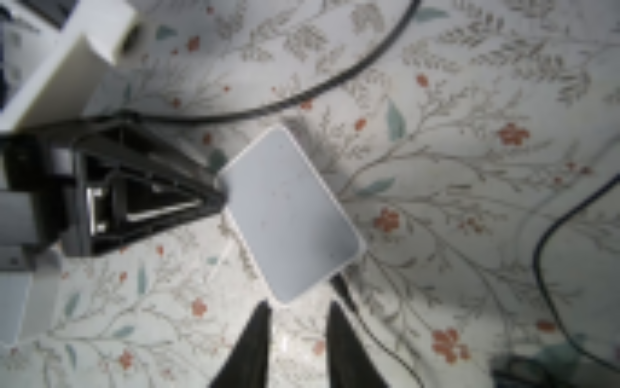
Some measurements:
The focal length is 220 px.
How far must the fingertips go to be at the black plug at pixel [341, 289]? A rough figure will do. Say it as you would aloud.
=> Five centimetres
